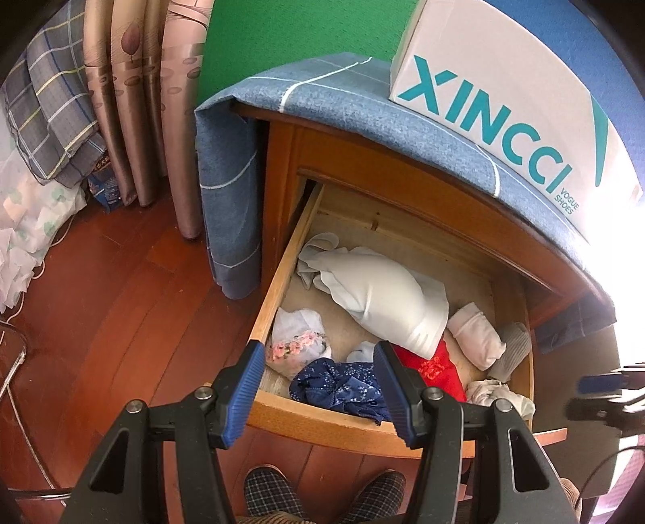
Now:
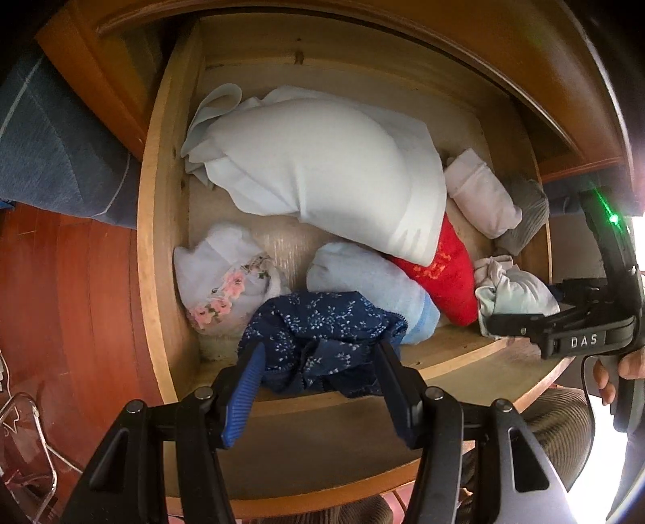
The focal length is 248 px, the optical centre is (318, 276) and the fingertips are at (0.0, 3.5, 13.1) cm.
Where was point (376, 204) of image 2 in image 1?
[405, 315]
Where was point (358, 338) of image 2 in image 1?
[373, 384]
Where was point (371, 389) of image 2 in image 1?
[376, 416]
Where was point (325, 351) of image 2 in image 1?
[352, 384]
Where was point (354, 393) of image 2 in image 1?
[363, 417]
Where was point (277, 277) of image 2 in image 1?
[330, 349]
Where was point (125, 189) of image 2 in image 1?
[248, 262]
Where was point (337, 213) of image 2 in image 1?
[384, 316]
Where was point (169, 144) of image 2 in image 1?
[297, 251]
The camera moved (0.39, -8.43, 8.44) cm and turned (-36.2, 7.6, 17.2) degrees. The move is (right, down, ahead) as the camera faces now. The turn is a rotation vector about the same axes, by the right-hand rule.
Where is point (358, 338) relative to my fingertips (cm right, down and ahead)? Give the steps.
Match in image 1: (373, 384)
Lens distortion: too large to triangulate
Depth ≈ 12.9 cm
Right of the camera = (x − centre x) × depth / focal length = (358 − 318) × 12.9 / 248 = 2.1 cm
Down from the camera = (y − centre y) × depth / focal length = (338 − 276) × 12.9 / 248 = 3.2 cm
Offset = (right, down, depth) − fingertips = (2.1, 3.2, 12.9) − (0.0, 3.5, 13.1) = (2.1, -0.3, -0.2) cm
Between the fingers? maybe
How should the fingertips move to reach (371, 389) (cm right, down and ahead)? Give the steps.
Match in image 1: (376, 416)
Lens distortion: significant, but it mostly cancels in the depth
Corrected for the turn = (376, 416) rotated by (36.2, -7.6, -17.2) degrees = (349, 232)
Parallax in y = 232 − 389 = -157 px
Pixels from centre = 232 − 276 = -44 px
Depth = (focal length × move down − pixels from centre × move ahead) / parallax = (248 × (-8.43) − (-44) × 8.44) / (-157) = (-2090.64 − (-371.36)) / (-157) = -1719.28 / (-157) = 11.0 cm
Right of the camera ≈ 2.6 cm
Down from the camera ≈ 5.5 cm
Offset = (right, down, depth) − fingertips = (2.6, 5.5, 11.0) − (0.0, 3.5, 13.1) = (2.6, 2.0, -2.1) cm
Between the fingers? maybe
